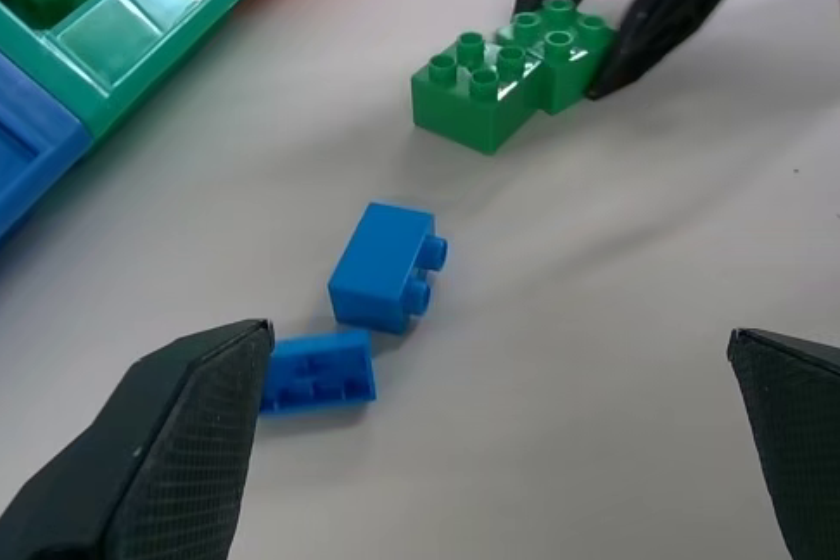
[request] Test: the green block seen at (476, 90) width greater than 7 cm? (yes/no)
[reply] no
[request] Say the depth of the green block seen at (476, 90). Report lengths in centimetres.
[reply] The green block seen at (476, 90) sits about 20.9 cm away.
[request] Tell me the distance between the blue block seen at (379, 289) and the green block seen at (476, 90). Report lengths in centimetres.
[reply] Estimated: 7.9 cm.
